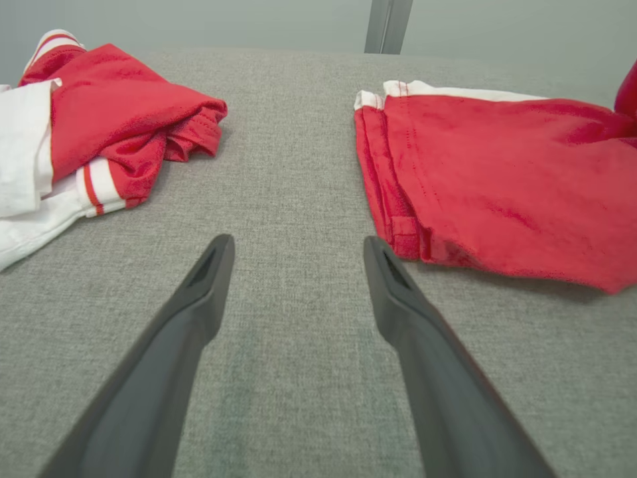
> Let me know the depth of pixel (535,234). Reply in plain English.
The camera is 6.1 inches from pixel (535,234).
> From the camera's point of view, is pixel (582,99) or pixel (556,313) farther away? Reply in plain English.
Probably pixel (582,99).
> Along the viewing direction, how far away is pixel (381,422)? Reply in plain English.
Maybe 4.8 inches.
> Camera-to-pixel (14,386) range? Reply in plain English.
Pixel (14,386) sits about 4.4 inches away.
